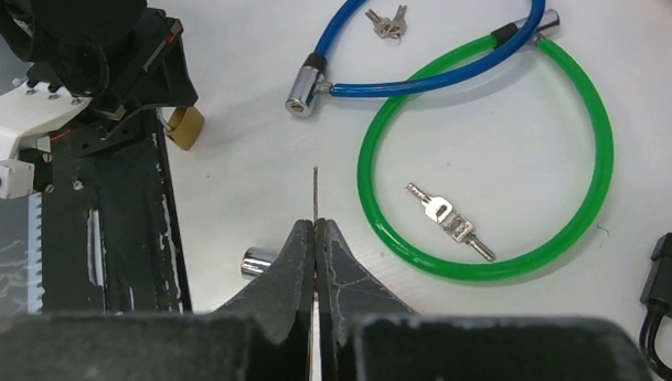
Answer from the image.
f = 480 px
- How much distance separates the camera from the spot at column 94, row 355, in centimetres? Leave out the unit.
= 3.3
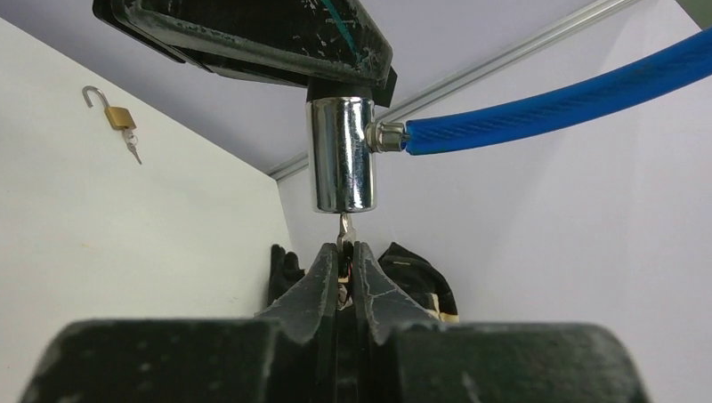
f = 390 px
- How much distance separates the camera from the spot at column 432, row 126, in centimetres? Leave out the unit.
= 12.9
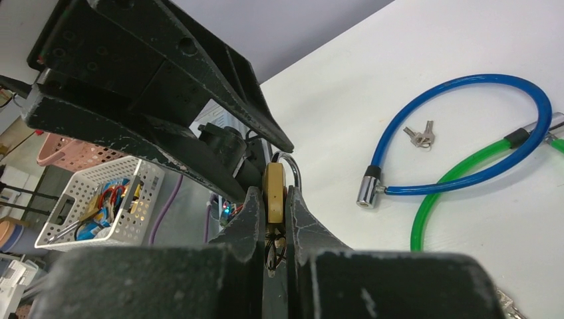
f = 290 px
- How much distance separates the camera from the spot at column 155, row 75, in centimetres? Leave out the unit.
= 17.0
